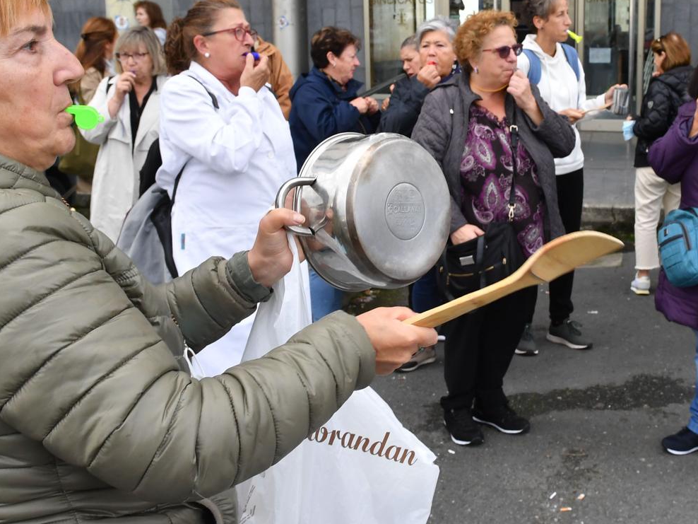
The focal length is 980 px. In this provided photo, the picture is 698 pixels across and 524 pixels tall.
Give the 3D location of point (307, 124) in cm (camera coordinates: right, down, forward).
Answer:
(-21, -72, 510)

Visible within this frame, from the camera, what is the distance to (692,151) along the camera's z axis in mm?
3647

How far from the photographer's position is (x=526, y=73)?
13.3ft

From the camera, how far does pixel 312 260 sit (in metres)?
1.71

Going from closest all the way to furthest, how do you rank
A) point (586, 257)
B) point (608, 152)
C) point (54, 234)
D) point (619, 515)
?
point (54, 234)
point (586, 257)
point (619, 515)
point (608, 152)

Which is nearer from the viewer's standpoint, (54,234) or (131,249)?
(54,234)

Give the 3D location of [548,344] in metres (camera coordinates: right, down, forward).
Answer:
(1.11, 0.46, 5.37)

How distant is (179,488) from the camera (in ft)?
4.14

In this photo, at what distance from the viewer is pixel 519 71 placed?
3929 mm

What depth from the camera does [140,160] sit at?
5016mm

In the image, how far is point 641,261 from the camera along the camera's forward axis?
6215 millimetres

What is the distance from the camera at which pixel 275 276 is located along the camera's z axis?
1750mm

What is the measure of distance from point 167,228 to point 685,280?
198cm

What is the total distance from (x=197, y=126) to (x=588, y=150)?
811cm

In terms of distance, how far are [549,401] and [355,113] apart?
5.83ft

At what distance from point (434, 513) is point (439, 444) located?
62 cm

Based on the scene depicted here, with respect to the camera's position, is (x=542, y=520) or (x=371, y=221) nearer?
(x=371, y=221)

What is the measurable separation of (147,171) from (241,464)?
307 cm

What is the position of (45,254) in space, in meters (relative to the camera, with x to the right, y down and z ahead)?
(-0.36, -0.01, 1.25)

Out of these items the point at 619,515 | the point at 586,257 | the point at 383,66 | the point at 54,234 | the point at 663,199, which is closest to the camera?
the point at 54,234

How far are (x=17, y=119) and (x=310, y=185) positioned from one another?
1.60ft

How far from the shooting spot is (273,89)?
5.43 m

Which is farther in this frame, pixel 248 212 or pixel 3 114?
pixel 248 212
